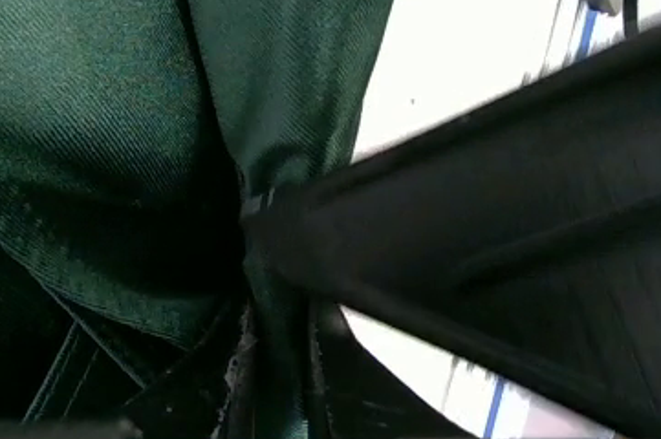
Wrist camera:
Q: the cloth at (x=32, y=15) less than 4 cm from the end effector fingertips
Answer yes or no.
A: No.
